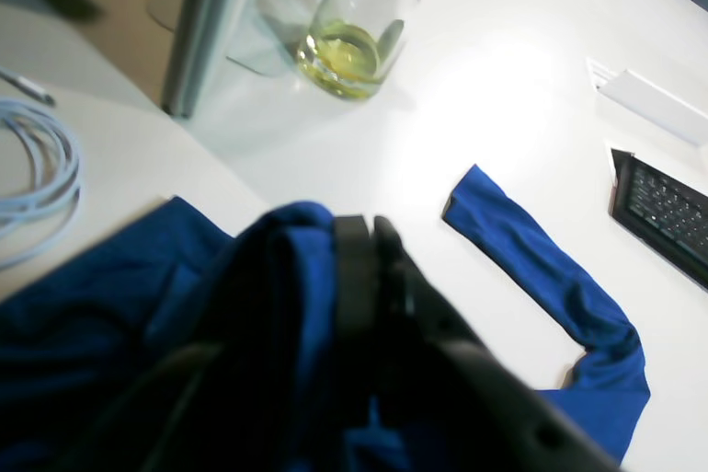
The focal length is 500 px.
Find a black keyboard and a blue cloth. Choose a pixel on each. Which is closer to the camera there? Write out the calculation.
Black keyboard: pixel (661, 208), depth: about 65.5 cm
Blue cloth: pixel (604, 401), depth: about 44.9 cm
Depths: 44.9 < 65.5
Answer: blue cloth
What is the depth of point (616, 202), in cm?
62.9
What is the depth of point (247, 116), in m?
0.454
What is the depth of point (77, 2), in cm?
43.8
